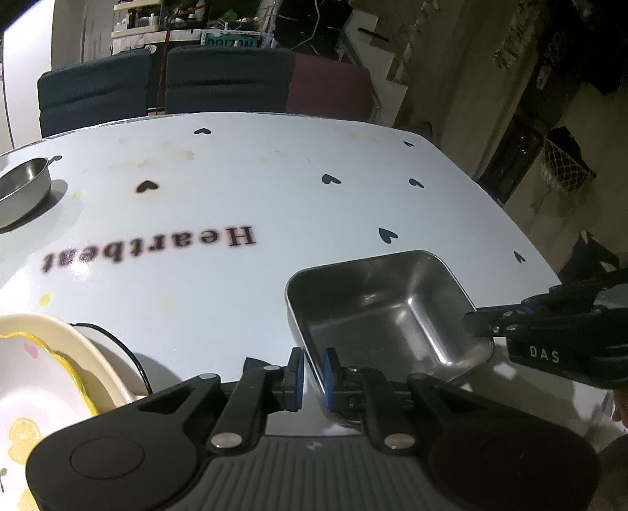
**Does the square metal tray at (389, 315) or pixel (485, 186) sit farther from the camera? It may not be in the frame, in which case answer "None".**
That would be pixel (485, 186).

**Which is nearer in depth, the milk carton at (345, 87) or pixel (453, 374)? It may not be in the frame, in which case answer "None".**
None

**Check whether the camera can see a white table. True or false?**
true

